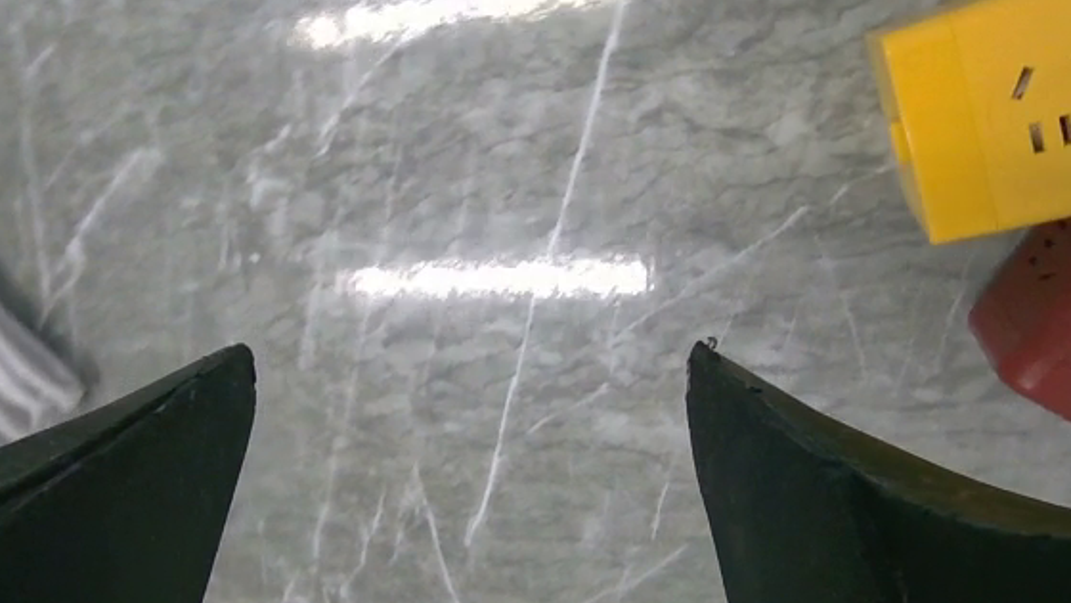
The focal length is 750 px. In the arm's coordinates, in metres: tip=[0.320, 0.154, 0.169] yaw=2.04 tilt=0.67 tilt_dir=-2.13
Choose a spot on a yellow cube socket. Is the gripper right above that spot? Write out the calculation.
Yellow cube socket: pixel (985, 79)
Going straight down, the gripper lands at: (640, 201)
Offset right in the image: about 0.096 m
Offset up in the image: about 0.051 m
Image right, in the arm's axes = (cos(yaw), sin(yaw)) = (cos(2.04), sin(2.04)) = (-0.452, 0.892)
Image up, in the arm's axes = (-sin(yaw), cos(yaw)) = (-0.892, -0.452)
Move = offset right * image right + offset up * image up = 0.096 * (-0.452, 0.892) + 0.051 * (-0.892, -0.452) = (-0.089, 0.063) m
Goal = tip + move = (0.320, 0.154) + (-0.089, 0.063) = (0.231, 0.217) m
Length of the move = sqrt((-0.089)^2 + 0.063^2) = 0.109 m
Lined up (within 0.02 m)? 0.109 >= 0.02, so no
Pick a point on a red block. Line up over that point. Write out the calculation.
Red block: pixel (1033, 312)
Going straight down, the gripper lands at: (640, 201)
Offset right in the image: about 0.122 m
Offset up in the image: about -0.012 m
Image right, in the arm's axes = (cos(yaw), sin(yaw)) = (cos(2.04), sin(2.04)) = (-0.452, 0.892)
Image up, in the arm's axes = (-sin(yaw), cos(yaw)) = (-0.892, -0.452)
Move = offset right * image right + offset up * image up = 0.122 * (-0.452, 0.892) + (-0.012) * (-0.892, -0.452) = (-0.044, 0.114) m
Goal = tip + move = (0.320, 0.154) + (-0.044, 0.114) = (0.276, 0.268) m
Length of the move = sqrt((-0.044)^2 + 0.114^2) = 0.122 m
Lined up before moving (within 0.02 m)? 0.122 >= 0.02, so no
